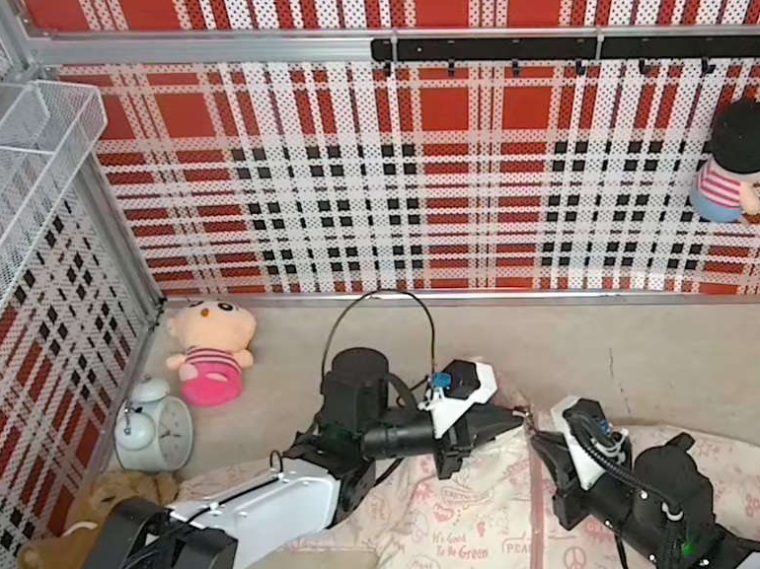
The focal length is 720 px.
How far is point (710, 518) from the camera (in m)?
0.67
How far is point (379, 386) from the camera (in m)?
0.71
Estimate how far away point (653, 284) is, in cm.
127.4
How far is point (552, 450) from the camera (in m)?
0.79
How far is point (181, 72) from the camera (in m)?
0.96
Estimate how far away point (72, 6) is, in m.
0.89
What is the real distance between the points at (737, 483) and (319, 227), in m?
0.75
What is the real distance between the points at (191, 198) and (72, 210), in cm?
16.6
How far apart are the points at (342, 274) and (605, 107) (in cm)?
52.6
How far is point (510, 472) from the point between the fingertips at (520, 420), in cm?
9.3
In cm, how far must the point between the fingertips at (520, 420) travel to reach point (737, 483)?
32.2
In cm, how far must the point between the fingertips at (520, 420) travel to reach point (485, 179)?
46.4
